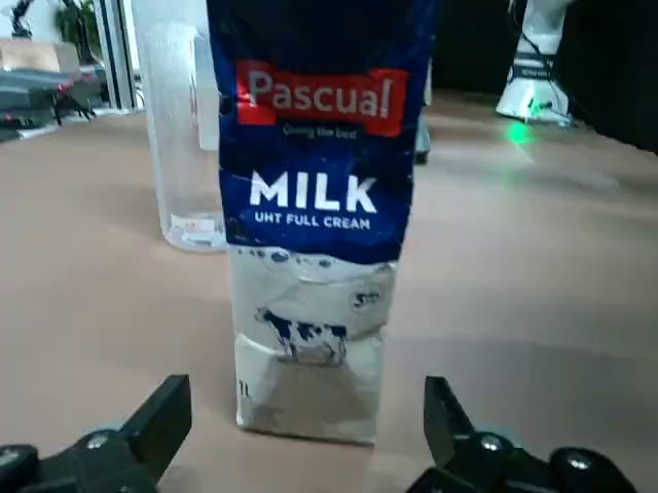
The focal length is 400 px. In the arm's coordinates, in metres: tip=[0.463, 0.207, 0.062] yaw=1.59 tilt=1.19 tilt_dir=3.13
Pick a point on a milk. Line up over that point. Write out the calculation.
Milk: at (318, 227)
Spot straight below the gripper: (305, 476)
Error right in the image: about 0.000 m
Error up in the image: about 0.018 m
Image right, in the arm's axes = (cos(yaw), sin(yaw)) = (cos(1.59), sin(1.59)) = (-0.019, 1.000)
Image up, in the arm's axes = (-sin(yaw), cos(yaw)) = (-1.000, -0.019)
Move = error right * image right + error up * image up = 0.000 * (-0.019, 1.000) + 0.018 * (-1.000, -0.019) = (-0.018, 0.000) m
New position = tip + move = (0.463, 0.207) + (-0.018, 0.000) = (0.445, 0.207) m
Distance to move = sqrt((-0.018)^2 + 0.000^2) = 0.018 m
Lined up already (within 0.02 m)? 0.018 < 0.02, so yes
